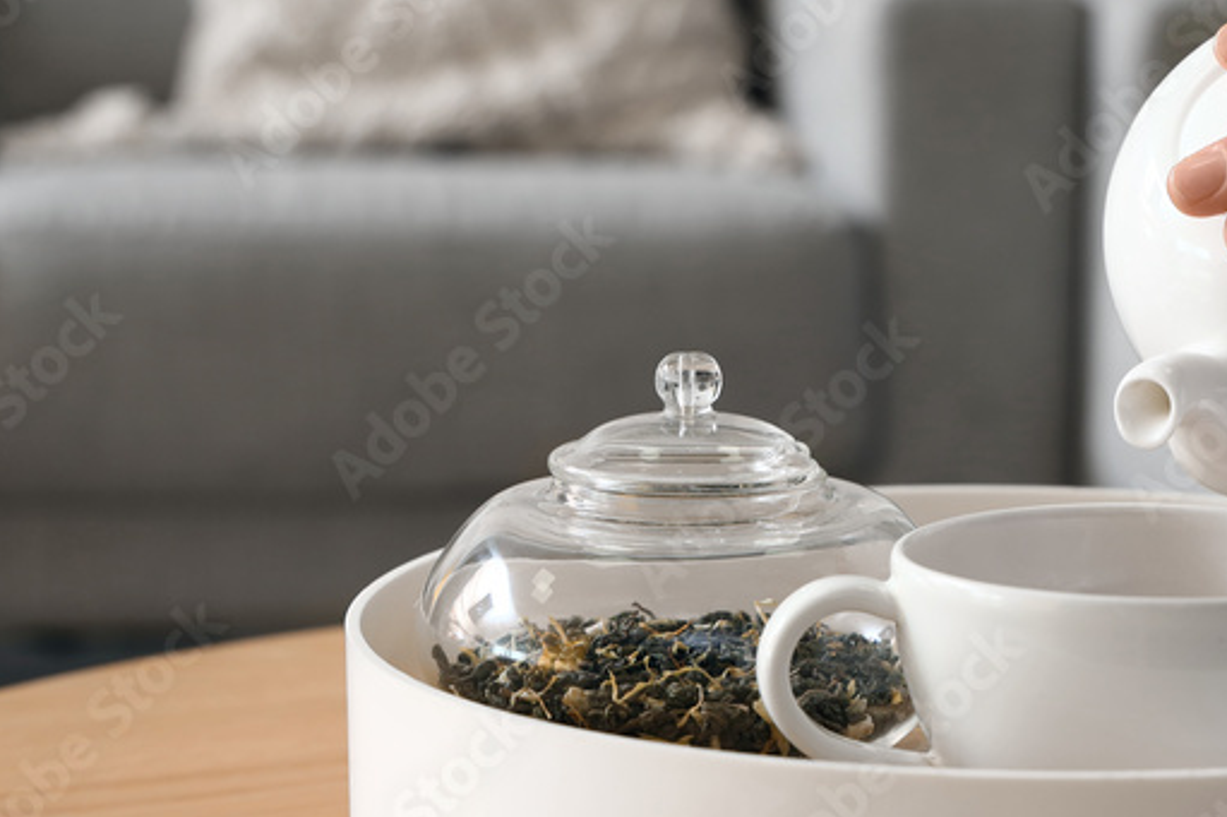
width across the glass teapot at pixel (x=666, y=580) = 0.114 metres
